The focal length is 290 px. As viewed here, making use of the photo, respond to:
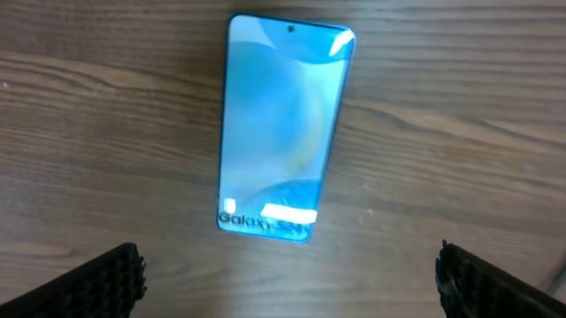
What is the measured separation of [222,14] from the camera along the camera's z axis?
0.170 metres

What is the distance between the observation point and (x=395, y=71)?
0.180 meters

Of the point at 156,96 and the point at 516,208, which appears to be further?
the point at 516,208

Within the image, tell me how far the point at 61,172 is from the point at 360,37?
0.236m

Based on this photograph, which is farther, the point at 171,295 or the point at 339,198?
the point at 171,295

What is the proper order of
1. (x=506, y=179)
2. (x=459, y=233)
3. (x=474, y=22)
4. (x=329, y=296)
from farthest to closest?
(x=329, y=296) > (x=459, y=233) > (x=506, y=179) > (x=474, y=22)

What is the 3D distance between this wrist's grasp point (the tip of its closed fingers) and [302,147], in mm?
106

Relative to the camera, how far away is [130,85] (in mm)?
189

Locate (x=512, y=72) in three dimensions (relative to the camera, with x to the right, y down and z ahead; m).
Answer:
(0.143, -0.054, 0.178)

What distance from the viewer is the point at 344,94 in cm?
18.7

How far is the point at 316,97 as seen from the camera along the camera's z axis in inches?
7.00

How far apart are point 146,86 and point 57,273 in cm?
20.4

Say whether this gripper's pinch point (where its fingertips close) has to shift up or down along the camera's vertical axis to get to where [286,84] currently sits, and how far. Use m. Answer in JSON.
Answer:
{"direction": "up", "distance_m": 0.079}

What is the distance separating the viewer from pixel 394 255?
24.0 centimetres

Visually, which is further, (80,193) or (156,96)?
(80,193)

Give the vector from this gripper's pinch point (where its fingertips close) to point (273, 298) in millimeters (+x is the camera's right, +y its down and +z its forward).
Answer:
(-8, 94, 169)

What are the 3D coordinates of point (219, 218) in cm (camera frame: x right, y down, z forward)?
(-4.9, 4.5, 21.9)

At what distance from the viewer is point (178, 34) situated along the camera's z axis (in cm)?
17.5

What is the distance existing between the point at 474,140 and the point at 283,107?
0.440 ft

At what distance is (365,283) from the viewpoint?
0.833 feet

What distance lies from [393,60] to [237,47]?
0.096 meters

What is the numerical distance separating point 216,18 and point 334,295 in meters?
0.243

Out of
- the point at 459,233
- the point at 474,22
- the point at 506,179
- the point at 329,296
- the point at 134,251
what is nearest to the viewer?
the point at 134,251

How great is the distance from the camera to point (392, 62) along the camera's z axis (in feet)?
0.584

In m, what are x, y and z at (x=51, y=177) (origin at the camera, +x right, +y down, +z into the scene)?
(-0.179, 0.013, 0.219)

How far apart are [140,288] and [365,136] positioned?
0.159m

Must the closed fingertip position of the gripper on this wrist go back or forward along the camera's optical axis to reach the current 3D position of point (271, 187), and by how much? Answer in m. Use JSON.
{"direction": "forward", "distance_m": 0.110}
